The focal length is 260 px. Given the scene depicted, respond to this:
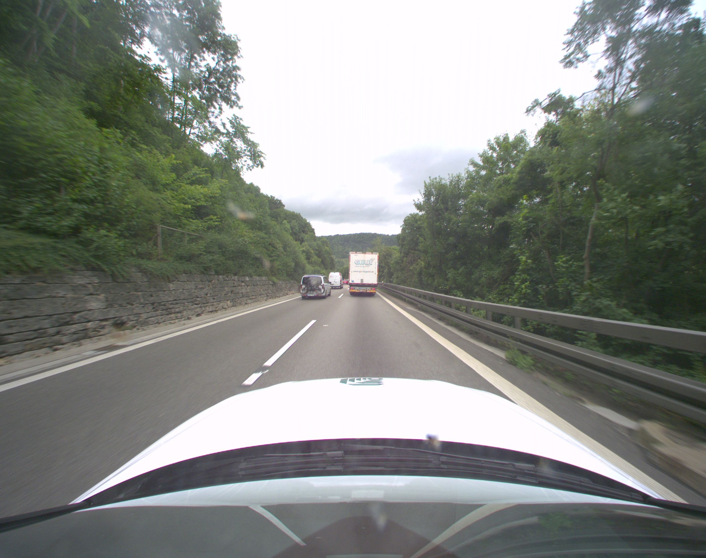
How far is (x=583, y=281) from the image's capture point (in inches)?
359

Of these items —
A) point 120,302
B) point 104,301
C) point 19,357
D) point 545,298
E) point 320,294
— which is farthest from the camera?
point 320,294

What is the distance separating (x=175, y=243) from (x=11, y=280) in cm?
574

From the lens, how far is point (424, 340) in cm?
653

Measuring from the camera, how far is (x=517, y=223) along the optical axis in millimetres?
14055

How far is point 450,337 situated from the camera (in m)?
6.85

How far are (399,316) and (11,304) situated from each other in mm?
10118

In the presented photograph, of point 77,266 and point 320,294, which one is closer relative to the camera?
point 77,266

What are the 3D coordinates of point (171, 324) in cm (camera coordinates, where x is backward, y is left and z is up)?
(-884, 623, -155)

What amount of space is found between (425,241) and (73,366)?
27760 mm

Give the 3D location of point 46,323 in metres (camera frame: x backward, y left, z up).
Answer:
(-5.44, 6.42, -0.93)

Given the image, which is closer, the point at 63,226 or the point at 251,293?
the point at 63,226

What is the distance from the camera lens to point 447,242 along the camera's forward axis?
20.8 metres

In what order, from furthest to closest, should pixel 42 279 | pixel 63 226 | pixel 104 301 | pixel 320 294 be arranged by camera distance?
pixel 320 294 > pixel 104 301 > pixel 63 226 > pixel 42 279

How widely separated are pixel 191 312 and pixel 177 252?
2414 mm

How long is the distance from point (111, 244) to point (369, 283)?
17.1m

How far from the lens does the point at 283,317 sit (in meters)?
10.5

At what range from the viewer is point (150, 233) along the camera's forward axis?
33.0 ft

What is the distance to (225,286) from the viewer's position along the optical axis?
1322cm

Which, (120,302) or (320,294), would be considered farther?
(320,294)

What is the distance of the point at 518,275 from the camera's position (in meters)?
12.0

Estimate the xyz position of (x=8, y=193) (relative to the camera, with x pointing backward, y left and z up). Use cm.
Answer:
(-552, 729, 174)

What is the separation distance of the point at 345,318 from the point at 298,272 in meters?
21.4
